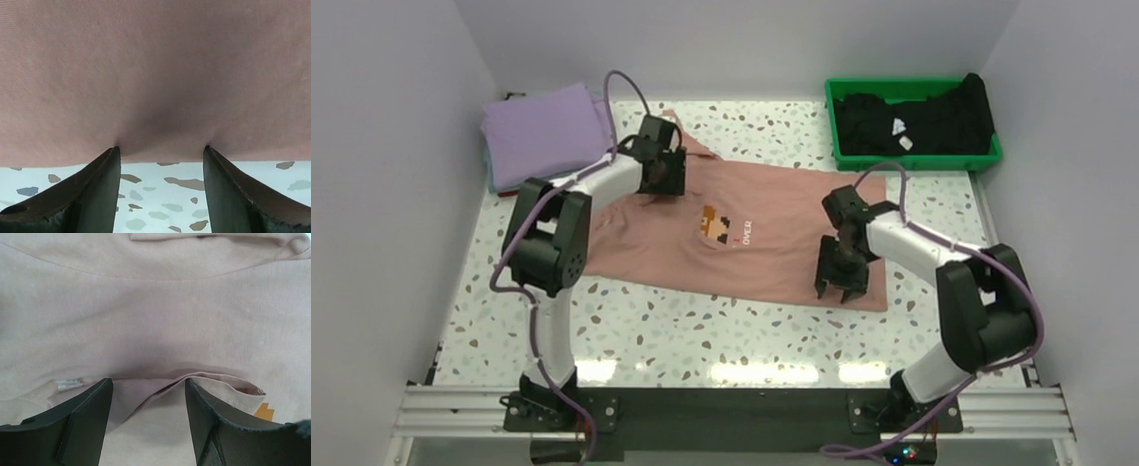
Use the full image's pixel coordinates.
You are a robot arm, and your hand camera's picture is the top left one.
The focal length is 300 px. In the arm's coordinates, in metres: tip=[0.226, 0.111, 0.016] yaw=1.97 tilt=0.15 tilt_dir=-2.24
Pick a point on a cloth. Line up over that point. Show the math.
Cloth: pixel (158, 31)
Spot straight below the gripper: (161, 144)
Error right in the picture ≈ -0.001 m
Error up in the picture ≈ 0.062 m
Picture right, in the arm's axes = (cos(yaw), sin(yaw)) = (cos(1.97), sin(1.97)) = (-0.389, 0.921)
Picture up, in the arm's axes = (-sin(yaw), cos(yaw)) = (-0.921, -0.389)
Move = error right * picture right + error up * picture up = -0.001 * (-0.389, 0.921) + 0.062 * (-0.921, -0.389) = (-0.057, -0.025) m
New position = tip + move = (0.226, 0.111) + (-0.057, -0.025) = (0.169, 0.086) m
Distance to move = sqrt((-0.057)^2 + (-0.025)^2) = 0.062 m
Lined up to begin with (within 0.02 m)? 0.062 >= 0.02, so no
